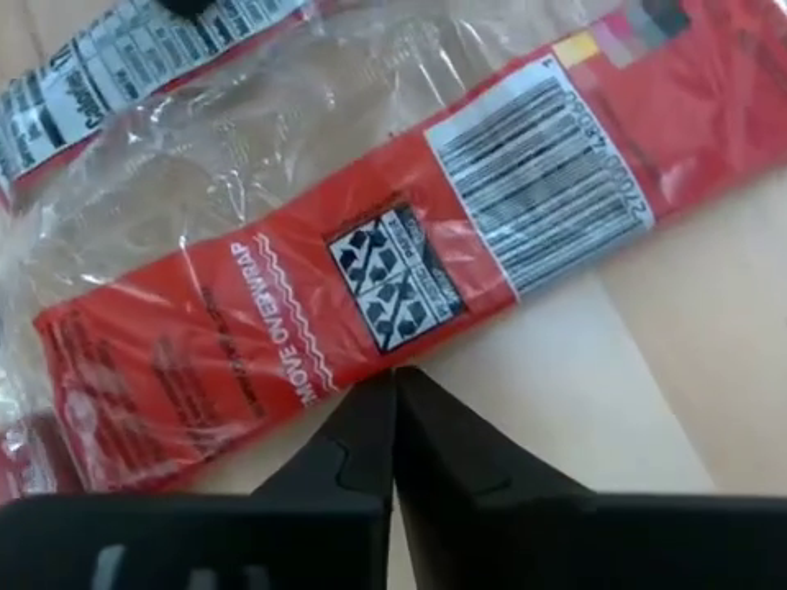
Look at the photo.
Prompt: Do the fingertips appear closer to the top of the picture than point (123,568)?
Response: Yes

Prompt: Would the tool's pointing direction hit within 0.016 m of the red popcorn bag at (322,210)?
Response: No

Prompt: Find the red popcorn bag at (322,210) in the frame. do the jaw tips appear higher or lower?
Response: Lower

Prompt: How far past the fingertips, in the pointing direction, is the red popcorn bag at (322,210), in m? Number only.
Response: 0.011

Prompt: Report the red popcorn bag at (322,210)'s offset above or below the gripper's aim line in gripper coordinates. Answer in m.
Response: up: 0.034

